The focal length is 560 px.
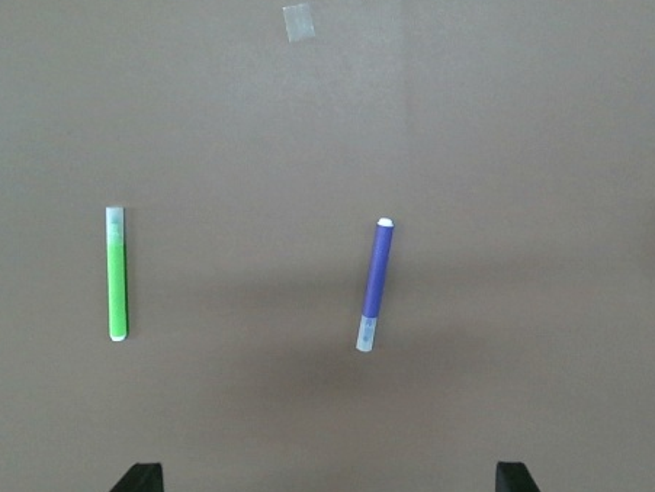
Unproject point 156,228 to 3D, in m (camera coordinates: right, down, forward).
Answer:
(-0.161, -0.016, 0.543)

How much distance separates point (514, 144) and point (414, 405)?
0.275 m

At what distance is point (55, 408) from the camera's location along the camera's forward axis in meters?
0.585

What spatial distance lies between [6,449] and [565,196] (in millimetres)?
619

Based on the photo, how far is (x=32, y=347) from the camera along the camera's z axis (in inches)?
22.54

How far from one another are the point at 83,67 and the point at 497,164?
0.386m

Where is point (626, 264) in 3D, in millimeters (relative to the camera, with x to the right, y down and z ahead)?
(292, 18, 528)

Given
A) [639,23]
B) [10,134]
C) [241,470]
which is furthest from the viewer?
[241,470]

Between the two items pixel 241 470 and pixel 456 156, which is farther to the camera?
pixel 241 470

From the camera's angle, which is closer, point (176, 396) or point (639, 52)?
point (639, 52)

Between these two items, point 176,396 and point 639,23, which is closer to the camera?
point 639,23

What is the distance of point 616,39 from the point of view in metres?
0.489

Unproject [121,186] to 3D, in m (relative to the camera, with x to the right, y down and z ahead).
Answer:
(-0.191, -0.055, 0.539)

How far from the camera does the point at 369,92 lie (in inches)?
20.12

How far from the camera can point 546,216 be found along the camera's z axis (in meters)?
0.524

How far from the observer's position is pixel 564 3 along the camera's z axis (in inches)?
19.15

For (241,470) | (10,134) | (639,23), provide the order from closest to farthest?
(639,23) → (10,134) → (241,470)

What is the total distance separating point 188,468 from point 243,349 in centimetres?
14.5

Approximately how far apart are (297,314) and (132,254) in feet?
0.543

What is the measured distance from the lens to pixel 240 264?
54.6cm

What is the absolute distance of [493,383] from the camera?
555mm

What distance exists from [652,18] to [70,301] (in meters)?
0.601

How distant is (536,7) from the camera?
1.602ft
